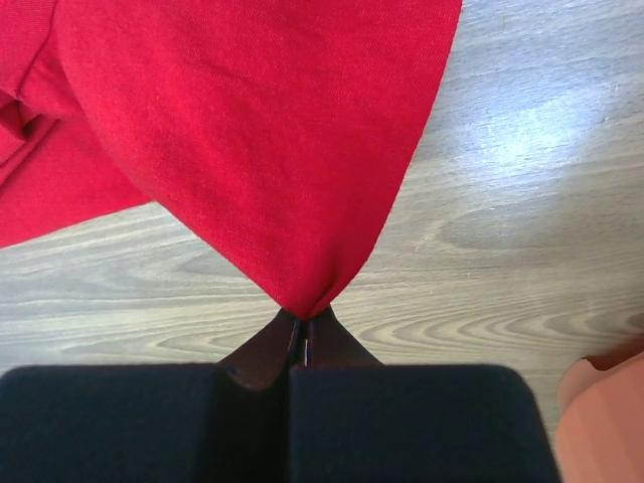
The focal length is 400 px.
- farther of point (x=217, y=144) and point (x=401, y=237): Point (x=401, y=237)
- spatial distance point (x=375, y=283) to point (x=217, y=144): 12 centimetres
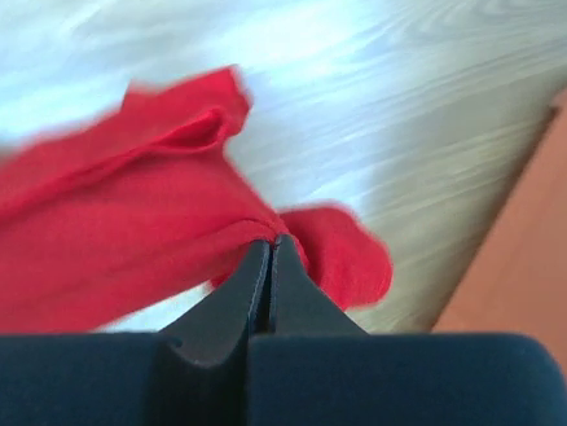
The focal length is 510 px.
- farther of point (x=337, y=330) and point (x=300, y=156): Point (x=300, y=156)
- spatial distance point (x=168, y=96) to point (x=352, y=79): 13 centimetres
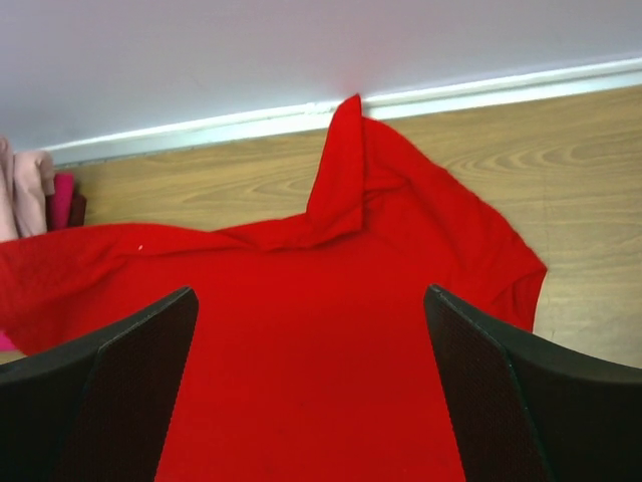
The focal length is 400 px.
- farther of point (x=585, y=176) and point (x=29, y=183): Point (x=29, y=183)
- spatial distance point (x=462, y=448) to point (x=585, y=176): 34 centimetres
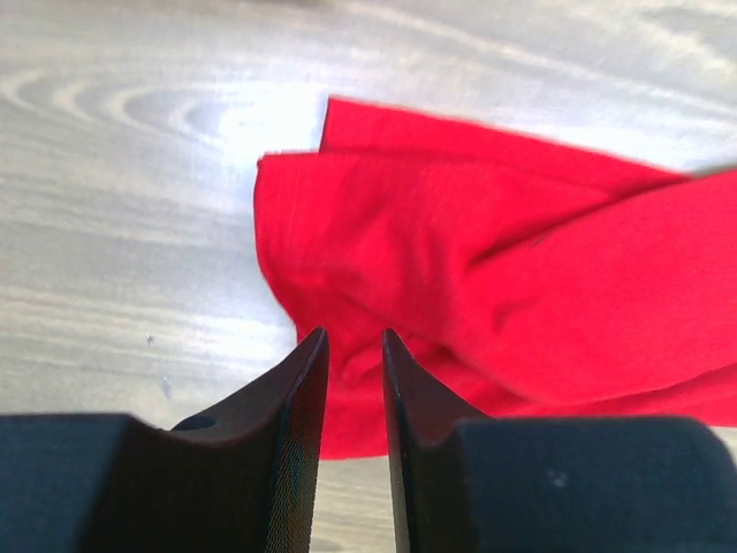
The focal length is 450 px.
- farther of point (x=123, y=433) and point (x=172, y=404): Point (x=172, y=404)
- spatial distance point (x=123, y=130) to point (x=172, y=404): 13 centimetres
